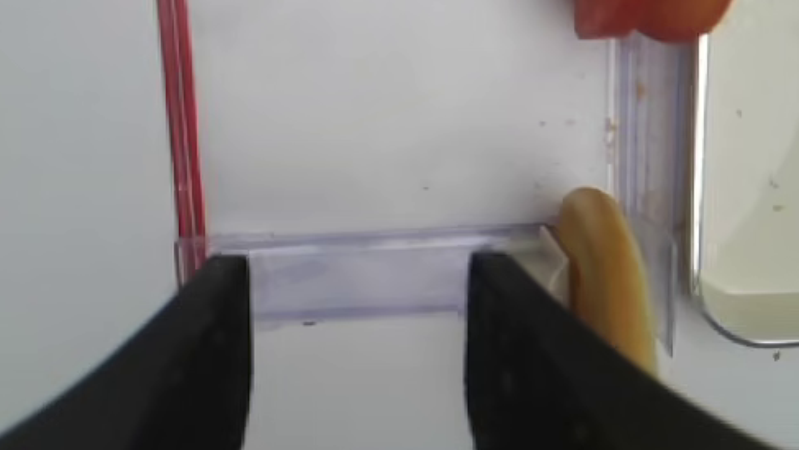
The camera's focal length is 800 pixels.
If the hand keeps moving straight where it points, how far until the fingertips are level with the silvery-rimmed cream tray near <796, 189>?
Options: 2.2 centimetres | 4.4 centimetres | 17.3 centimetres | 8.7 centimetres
17.3 centimetres
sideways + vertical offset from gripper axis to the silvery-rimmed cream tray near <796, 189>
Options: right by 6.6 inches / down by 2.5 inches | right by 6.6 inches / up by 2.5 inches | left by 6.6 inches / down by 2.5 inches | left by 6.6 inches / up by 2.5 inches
right by 6.6 inches / down by 2.5 inches
